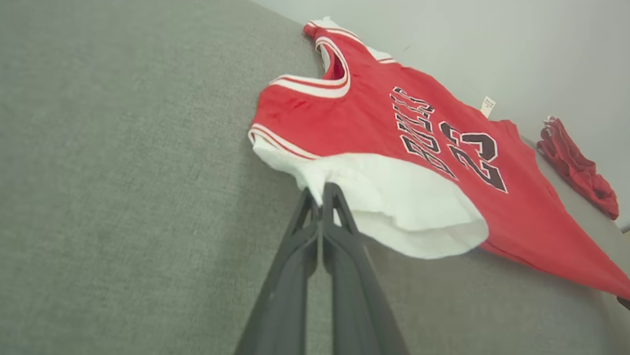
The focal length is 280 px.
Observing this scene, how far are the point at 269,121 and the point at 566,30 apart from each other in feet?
2.35

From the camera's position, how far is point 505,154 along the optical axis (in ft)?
1.14

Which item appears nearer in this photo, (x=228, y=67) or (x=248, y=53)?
(x=228, y=67)

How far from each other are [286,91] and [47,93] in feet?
0.54

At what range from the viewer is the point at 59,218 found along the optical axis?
136 millimetres

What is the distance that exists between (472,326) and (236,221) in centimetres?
19.4

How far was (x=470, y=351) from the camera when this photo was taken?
194 millimetres

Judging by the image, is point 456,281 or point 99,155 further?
point 456,281

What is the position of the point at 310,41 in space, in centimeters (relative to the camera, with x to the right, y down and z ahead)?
(-0.6, -17.6, 36.0)

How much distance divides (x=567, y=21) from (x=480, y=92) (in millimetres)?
205

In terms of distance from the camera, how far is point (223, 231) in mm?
166

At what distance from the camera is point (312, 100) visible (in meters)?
0.26

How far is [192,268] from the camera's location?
150mm

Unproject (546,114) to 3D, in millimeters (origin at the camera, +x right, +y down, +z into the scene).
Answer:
(605, -164, 703)

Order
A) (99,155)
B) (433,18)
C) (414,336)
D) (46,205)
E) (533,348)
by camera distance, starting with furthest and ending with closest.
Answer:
(433,18) > (533,348) > (414,336) > (99,155) > (46,205)

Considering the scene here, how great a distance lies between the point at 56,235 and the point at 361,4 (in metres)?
0.58

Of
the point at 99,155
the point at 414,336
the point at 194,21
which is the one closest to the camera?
the point at 99,155

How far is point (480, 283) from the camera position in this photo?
229mm

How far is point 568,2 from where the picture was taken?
1.716 feet

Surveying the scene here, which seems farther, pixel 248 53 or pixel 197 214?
pixel 248 53

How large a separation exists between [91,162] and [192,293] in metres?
0.10

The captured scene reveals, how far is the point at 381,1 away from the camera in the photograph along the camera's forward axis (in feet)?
1.75

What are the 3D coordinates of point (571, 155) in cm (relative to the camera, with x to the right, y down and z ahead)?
(45.6, -4.0, 47.3)
